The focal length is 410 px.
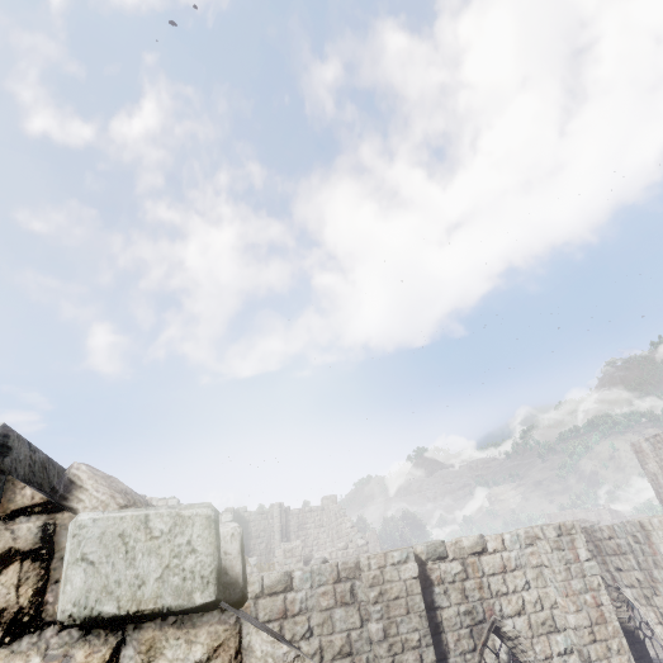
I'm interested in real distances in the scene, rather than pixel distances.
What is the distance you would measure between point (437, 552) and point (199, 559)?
10444 millimetres

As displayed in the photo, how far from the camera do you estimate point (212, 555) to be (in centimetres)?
156

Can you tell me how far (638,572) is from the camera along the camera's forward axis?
487 inches

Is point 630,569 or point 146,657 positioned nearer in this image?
point 146,657

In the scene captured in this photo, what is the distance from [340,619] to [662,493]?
35920 millimetres

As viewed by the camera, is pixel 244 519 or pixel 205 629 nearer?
pixel 205 629

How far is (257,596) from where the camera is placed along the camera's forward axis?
9080 millimetres

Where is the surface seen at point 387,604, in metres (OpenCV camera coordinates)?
(1.29, 6.28, 9.14)

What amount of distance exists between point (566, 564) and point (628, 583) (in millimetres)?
4817

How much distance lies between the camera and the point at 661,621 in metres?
11.7

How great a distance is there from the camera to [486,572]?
10200 millimetres

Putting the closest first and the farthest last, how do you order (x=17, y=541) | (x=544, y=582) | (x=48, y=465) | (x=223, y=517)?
(x=17, y=541) < (x=48, y=465) < (x=544, y=582) < (x=223, y=517)

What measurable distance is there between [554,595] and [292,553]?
20.4 meters

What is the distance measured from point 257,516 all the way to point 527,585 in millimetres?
30598

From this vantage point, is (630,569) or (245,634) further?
(630,569)

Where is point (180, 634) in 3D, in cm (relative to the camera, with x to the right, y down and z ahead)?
(-55, 110, 146)

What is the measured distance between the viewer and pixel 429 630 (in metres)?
9.00

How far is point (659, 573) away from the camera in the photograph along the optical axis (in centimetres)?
1127

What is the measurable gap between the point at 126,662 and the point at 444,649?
1051cm

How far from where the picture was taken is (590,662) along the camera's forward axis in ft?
30.2

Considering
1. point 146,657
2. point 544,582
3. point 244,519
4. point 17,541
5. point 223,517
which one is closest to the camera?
point 146,657

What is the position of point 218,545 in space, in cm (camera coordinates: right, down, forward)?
(-45, 86, 162)

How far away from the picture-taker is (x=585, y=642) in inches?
371
